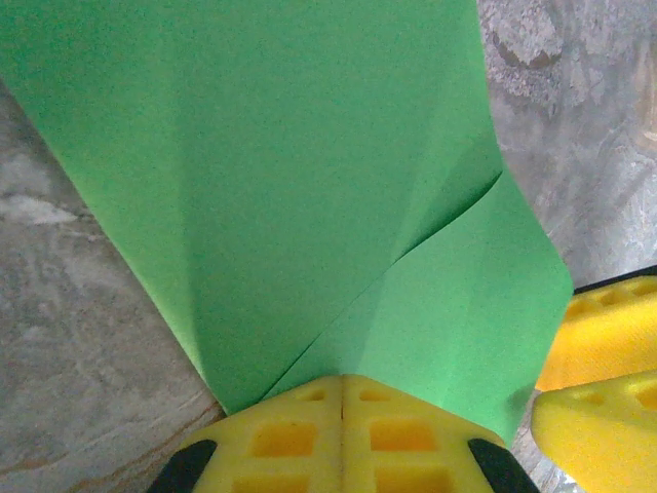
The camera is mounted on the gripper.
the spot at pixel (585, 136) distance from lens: 153 millimetres
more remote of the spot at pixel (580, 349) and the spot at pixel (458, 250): the spot at pixel (580, 349)
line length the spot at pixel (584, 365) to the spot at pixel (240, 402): 122 millimetres
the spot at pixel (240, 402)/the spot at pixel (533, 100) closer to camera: the spot at pixel (240, 402)
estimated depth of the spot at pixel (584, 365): 138 millimetres
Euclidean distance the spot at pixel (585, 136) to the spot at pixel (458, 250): 86 millimetres
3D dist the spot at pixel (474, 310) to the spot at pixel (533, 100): 68 millimetres
